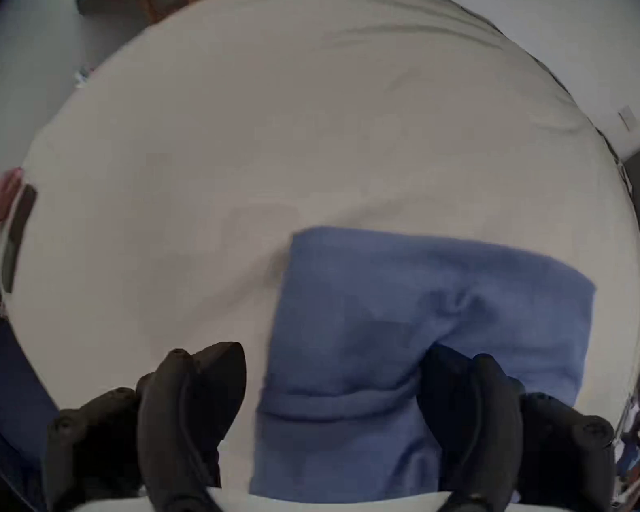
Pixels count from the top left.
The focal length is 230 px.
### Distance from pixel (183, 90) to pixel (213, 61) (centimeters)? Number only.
6

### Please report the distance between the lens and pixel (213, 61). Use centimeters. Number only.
20

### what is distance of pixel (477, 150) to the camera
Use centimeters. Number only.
20

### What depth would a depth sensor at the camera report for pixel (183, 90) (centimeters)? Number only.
19

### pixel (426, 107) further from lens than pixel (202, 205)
Yes

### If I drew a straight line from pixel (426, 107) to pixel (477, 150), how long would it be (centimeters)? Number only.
8

